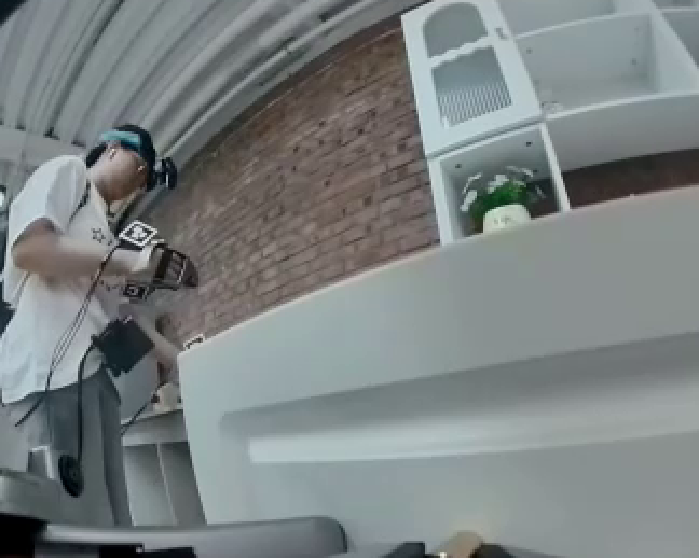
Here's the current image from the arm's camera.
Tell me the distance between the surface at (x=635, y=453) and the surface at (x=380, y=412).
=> 89mm
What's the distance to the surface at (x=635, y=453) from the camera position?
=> 62mm
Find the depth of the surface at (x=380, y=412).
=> 112mm
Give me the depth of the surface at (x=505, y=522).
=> 77mm
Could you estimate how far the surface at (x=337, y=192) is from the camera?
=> 1458mm
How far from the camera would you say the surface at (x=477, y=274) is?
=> 102mm
